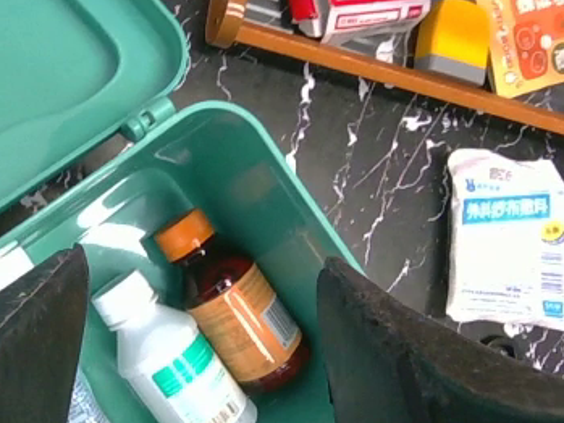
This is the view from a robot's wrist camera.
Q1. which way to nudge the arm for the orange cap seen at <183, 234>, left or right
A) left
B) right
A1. A

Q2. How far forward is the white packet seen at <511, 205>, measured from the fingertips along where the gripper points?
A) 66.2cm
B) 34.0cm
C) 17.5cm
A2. C

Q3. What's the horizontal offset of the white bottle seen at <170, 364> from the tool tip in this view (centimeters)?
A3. Left 1.6cm

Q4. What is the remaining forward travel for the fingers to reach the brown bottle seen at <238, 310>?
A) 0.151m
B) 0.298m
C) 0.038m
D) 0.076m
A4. D

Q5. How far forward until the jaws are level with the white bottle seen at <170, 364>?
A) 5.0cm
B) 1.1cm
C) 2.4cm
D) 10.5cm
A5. A

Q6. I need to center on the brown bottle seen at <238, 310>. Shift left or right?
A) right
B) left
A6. A

